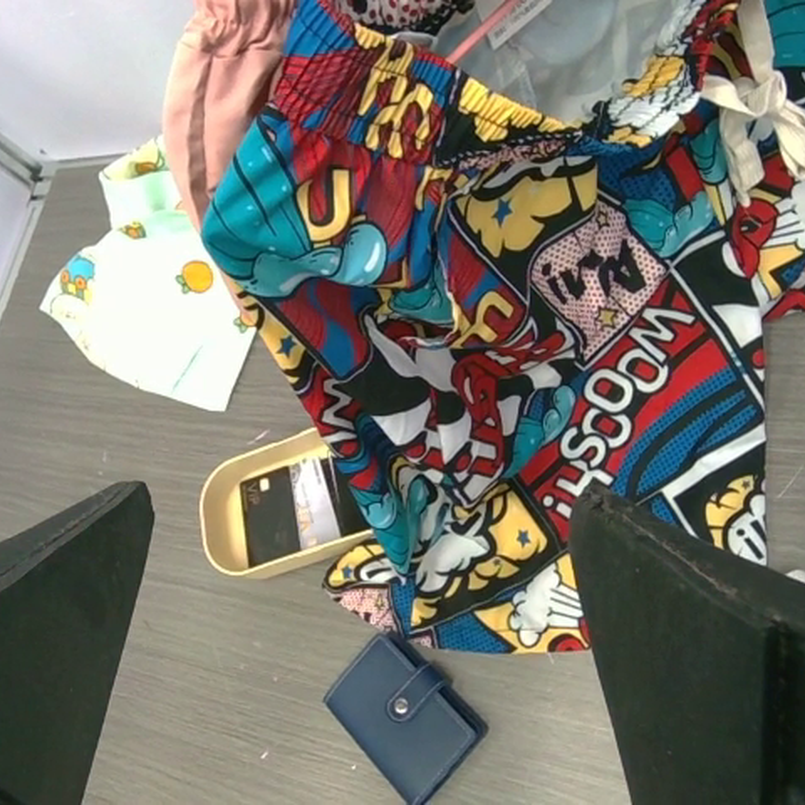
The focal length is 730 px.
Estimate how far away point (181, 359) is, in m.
0.744
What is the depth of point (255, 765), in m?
0.579
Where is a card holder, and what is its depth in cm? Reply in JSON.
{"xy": [394, 703], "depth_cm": 52.6}
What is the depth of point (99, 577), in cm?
12.3
